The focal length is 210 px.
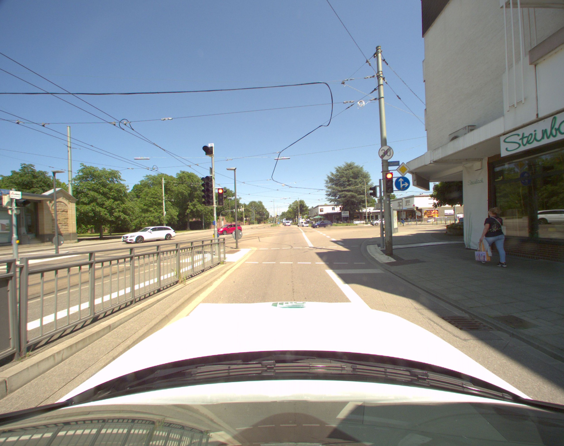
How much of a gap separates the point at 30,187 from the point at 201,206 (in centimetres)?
2565

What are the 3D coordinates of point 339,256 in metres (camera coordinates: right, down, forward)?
(2.27, 1.47, 8.96)

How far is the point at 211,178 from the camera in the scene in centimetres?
958

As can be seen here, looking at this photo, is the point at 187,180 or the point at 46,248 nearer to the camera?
the point at 46,248

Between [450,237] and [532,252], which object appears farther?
[450,237]

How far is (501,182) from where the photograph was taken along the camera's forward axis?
700cm

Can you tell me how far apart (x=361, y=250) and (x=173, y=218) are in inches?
1558

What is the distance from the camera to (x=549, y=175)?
5.71 m

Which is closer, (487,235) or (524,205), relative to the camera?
(487,235)

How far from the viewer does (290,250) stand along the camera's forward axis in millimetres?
11409

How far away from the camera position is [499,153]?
5295 millimetres

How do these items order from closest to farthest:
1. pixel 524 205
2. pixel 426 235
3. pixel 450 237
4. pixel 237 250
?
pixel 524 205
pixel 237 250
pixel 450 237
pixel 426 235

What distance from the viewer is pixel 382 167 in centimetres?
865

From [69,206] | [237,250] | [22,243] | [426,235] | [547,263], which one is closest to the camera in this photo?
[547,263]

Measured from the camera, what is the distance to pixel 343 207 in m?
65.7

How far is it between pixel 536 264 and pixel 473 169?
12.9 ft

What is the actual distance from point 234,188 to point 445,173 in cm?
1039

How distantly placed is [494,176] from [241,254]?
1025 centimetres

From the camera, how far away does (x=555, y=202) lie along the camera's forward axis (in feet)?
20.0

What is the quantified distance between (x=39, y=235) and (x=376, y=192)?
28.4m

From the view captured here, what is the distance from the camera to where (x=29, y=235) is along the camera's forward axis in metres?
18.0

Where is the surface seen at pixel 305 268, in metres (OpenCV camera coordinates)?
(0.64, 1.51, 6.89)

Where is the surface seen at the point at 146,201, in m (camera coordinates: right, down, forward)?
(-24.26, -3.51, 36.70)
